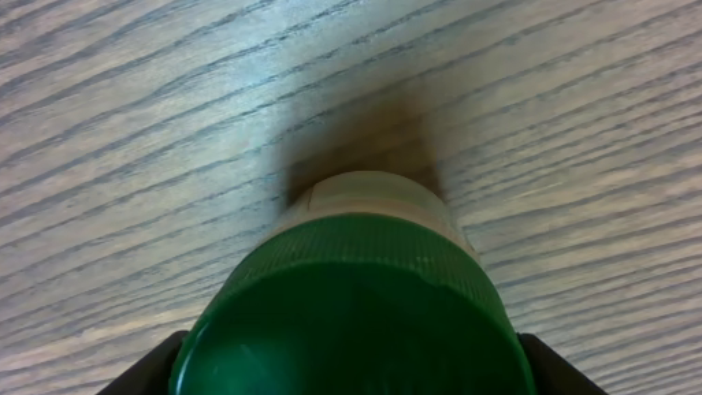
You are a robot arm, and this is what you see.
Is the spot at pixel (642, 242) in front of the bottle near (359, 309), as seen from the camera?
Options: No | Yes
No
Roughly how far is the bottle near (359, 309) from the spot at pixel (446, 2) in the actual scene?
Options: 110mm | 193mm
110mm
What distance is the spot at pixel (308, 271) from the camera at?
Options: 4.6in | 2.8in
2.8in
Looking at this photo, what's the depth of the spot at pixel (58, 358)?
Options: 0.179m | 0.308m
0.179m
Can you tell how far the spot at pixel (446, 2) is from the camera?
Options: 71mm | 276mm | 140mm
140mm
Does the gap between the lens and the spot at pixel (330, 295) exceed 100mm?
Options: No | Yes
No
